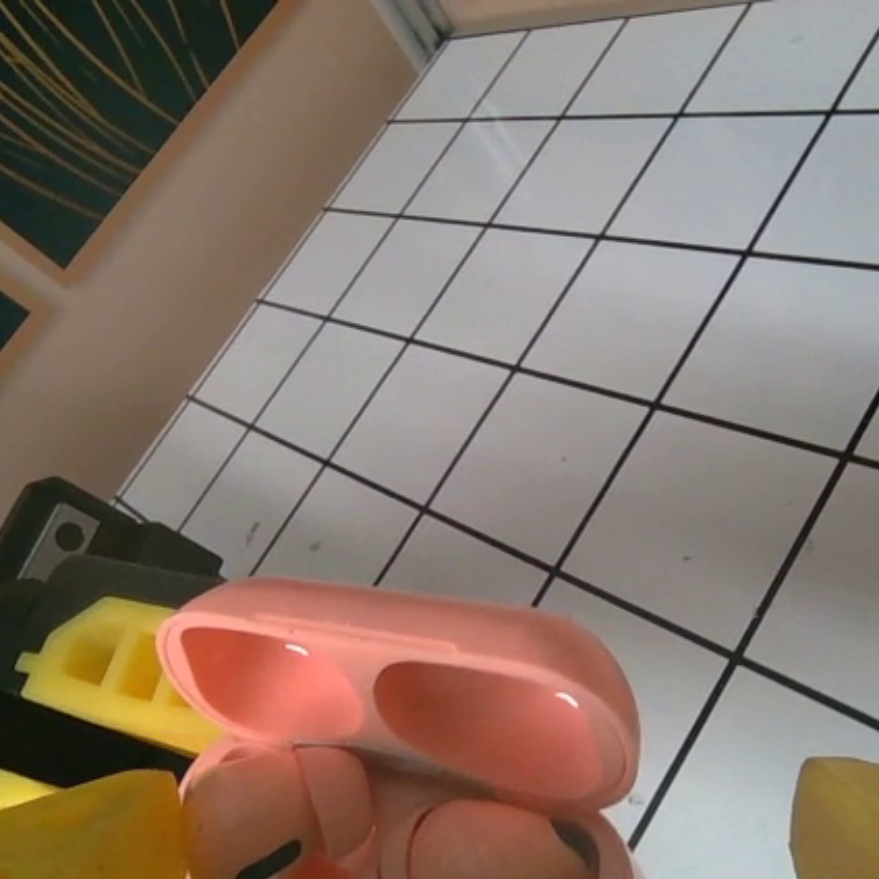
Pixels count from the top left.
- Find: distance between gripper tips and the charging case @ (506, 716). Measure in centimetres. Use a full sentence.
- Measured from the fingertips, the charging case @ (506, 716) is 1.2 centimeters away.
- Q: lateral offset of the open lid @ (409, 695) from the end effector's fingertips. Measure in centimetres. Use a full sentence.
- The lateral move that lines the hand up with the open lid @ (409, 695) is 0.9 centimeters to the left.
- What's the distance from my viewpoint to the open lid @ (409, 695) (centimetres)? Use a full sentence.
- The estimated depth of the open lid @ (409, 695) from the camera is 9.1 centimeters.
